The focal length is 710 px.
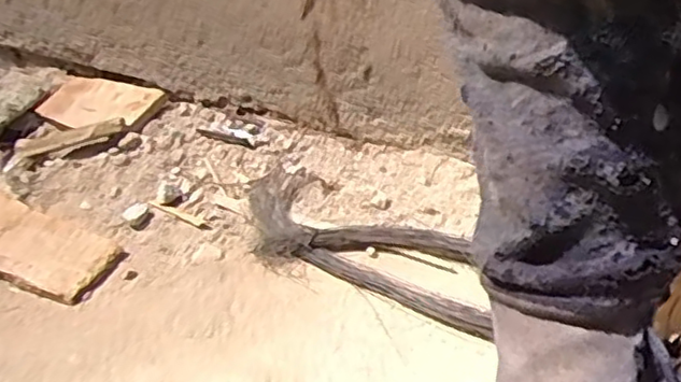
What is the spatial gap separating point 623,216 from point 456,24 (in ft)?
0.321

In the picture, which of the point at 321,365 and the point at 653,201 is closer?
the point at 653,201

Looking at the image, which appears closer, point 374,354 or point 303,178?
point 374,354

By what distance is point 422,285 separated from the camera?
2.496 feet

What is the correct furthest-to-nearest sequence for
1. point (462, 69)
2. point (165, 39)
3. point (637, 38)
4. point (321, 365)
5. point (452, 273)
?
point (165, 39), point (452, 273), point (321, 365), point (462, 69), point (637, 38)

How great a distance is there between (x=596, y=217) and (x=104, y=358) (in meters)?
0.564

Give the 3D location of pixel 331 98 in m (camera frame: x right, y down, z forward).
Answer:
(-0.011, -0.123, 0.940)

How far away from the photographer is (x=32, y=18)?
42.31 inches

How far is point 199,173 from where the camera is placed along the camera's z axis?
0.915m

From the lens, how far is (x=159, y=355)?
2.316 ft

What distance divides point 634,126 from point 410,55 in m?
0.639

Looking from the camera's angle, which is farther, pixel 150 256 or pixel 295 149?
pixel 295 149

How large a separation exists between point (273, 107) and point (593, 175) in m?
0.775

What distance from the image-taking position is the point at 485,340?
70.4 centimetres

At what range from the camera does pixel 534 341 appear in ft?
0.888

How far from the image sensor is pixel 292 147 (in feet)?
3.123

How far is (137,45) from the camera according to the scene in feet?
3.361

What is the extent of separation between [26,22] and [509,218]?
100.2 centimetres

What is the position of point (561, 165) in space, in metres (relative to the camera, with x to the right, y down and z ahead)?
(0.078, -0.009, 0.249)

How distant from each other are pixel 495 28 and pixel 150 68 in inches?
33.82

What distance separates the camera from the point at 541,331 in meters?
0.269

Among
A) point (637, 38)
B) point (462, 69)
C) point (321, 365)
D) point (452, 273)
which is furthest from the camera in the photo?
point (452, 273)

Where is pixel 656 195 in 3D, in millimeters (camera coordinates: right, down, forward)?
(111, 2, 245)
